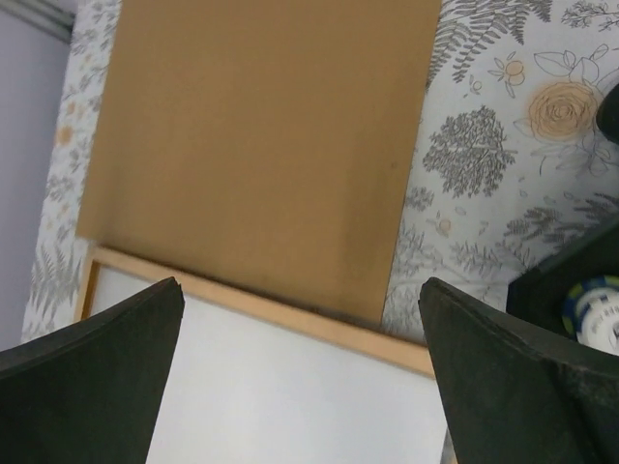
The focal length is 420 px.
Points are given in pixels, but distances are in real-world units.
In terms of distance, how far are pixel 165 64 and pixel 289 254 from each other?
0.27 metres

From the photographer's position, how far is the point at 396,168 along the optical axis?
311 mm

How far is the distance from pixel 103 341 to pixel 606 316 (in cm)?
22.4

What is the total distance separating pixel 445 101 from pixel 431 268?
120mm

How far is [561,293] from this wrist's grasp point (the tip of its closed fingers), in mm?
150

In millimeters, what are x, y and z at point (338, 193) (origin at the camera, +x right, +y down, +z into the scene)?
(23, -30, 333)

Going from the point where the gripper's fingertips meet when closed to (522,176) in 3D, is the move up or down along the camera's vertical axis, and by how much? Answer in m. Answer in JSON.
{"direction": "up", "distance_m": 0.056}

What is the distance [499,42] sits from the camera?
0.948ft

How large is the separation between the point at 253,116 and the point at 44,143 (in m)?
0.41

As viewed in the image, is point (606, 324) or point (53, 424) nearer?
point (53, 424)

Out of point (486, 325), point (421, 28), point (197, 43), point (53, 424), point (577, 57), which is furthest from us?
point (197, 43)

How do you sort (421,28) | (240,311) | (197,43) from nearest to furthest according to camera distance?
1. (421,28)
2. (240,311)
3. (197,43)

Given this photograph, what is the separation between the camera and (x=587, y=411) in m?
0.06

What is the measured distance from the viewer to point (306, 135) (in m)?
0.35

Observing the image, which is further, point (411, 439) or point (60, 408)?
point (411, 439)

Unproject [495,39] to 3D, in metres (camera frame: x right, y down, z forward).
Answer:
(0.128, -0.133, 0.290)

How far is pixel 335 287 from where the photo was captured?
324mm

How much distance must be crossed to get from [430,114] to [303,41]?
139mm

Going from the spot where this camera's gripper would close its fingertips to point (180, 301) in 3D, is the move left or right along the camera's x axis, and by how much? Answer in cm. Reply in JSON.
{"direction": "left", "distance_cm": 4.2}

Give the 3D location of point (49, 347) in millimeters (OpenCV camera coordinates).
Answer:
(-54, 24, 84)

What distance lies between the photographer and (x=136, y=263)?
423 millimetres

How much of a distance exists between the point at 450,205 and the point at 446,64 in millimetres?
104

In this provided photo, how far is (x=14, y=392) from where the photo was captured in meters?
0.06

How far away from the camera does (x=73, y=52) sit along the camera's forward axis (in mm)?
570

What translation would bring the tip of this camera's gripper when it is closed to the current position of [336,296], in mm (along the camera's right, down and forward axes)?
(24, 30, 174)

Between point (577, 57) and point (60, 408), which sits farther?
point (577, 57)

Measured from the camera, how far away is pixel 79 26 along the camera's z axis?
0.57 m
